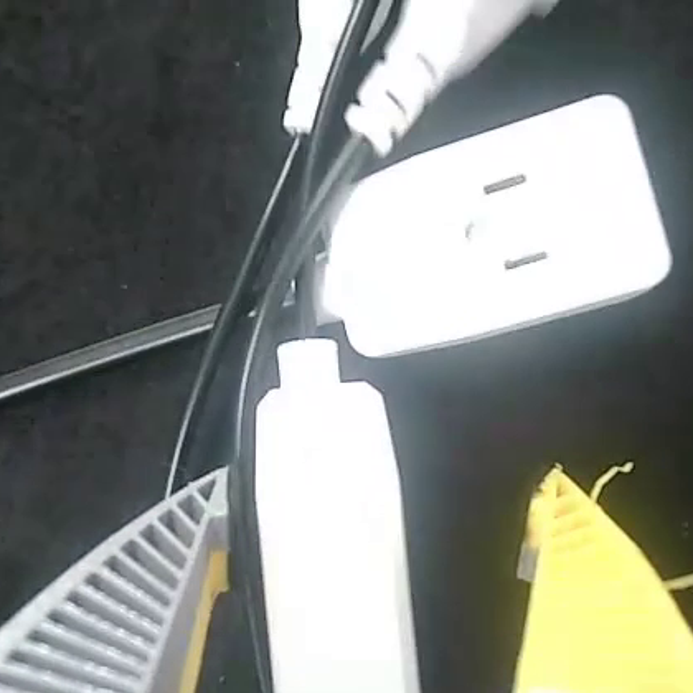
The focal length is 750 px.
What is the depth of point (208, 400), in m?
0.137
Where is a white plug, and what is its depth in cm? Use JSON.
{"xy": [329, 563], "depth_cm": 10.3}
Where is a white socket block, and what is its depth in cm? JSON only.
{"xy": [505, 231], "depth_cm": 11.4}
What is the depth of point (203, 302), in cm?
13.7
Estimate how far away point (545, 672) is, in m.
0.083
